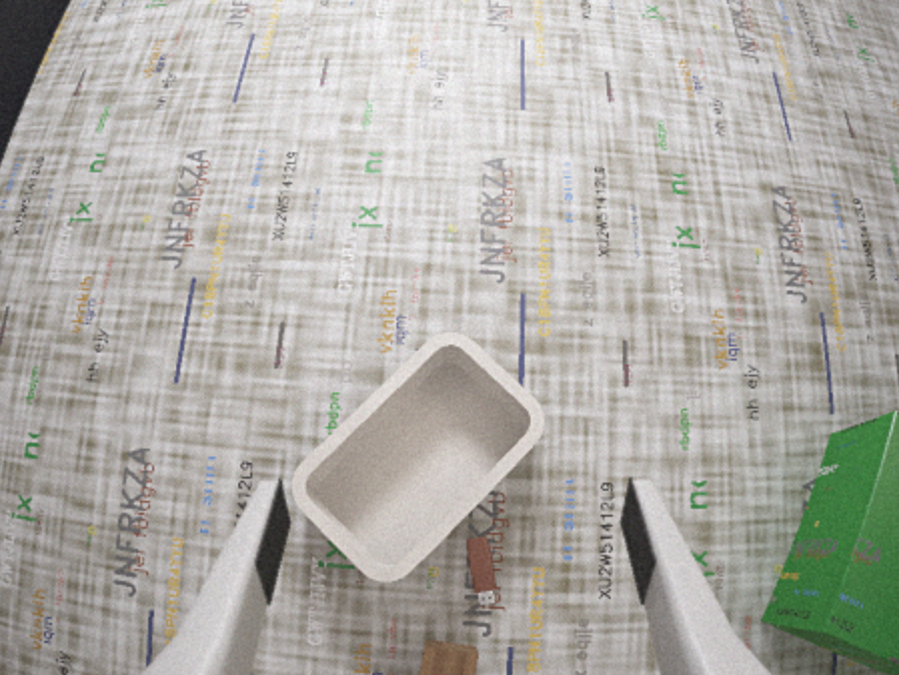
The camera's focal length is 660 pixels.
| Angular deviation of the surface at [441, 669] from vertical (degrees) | 90 |
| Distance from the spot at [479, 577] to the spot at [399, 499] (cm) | 6 |
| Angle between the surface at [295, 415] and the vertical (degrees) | 90 |
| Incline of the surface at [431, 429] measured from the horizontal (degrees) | 0 |
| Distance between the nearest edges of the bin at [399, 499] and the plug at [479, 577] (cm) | 1 |
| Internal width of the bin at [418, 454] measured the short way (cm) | 6 |
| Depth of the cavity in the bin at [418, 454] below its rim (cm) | 3 |
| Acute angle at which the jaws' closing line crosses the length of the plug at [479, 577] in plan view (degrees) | 81 |
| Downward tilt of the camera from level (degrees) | 73 |
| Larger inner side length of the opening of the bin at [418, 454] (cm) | 10 |
